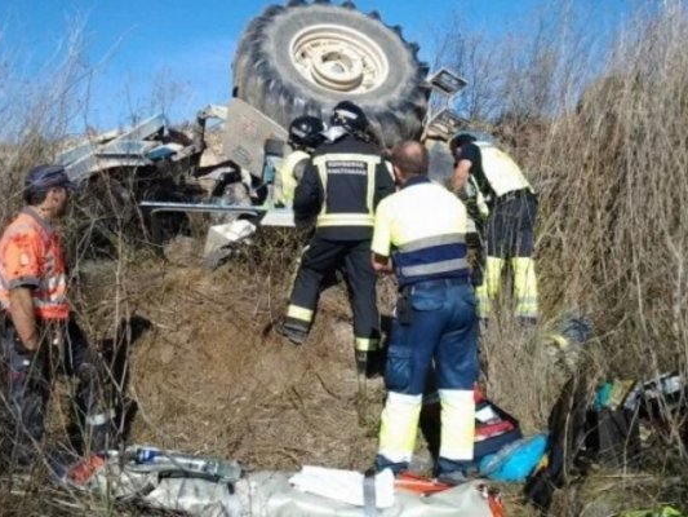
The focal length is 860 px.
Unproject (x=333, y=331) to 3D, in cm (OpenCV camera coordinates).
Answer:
(-8, 53, 625)

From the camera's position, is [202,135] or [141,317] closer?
[141,317]

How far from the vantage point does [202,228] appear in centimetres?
734

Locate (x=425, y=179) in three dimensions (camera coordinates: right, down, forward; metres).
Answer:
(0.44, -0.43, 4.63)

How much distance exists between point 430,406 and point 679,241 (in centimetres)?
190

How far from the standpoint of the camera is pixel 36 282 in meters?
4.11

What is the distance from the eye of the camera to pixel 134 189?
23.6 feet

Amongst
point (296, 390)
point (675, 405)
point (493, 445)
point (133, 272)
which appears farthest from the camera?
point (133, 272)

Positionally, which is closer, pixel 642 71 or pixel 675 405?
pixel 675 405

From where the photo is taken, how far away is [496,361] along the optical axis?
5202 mm

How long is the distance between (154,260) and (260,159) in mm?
1199

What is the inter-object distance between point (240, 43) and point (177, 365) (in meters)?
3.54

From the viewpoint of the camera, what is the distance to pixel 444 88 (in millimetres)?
8530

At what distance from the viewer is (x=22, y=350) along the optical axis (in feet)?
13.4

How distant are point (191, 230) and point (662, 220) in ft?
14.0

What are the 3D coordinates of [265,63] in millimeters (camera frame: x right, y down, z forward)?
(-708, -1747, 7742)

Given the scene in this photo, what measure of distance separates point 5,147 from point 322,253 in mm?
2249

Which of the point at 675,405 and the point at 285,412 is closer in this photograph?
the point at 675,405

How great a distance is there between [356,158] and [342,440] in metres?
1.92

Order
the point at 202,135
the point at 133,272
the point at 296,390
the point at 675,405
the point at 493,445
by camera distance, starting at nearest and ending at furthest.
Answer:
the point at 675,405 < the point at 493,445 < the point at 296,390 < the point at 133,272 < the point at 202,135

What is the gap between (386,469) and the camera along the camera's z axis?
4.03 m

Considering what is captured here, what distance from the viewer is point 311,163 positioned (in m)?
5.87

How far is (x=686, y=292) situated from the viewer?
141 inches
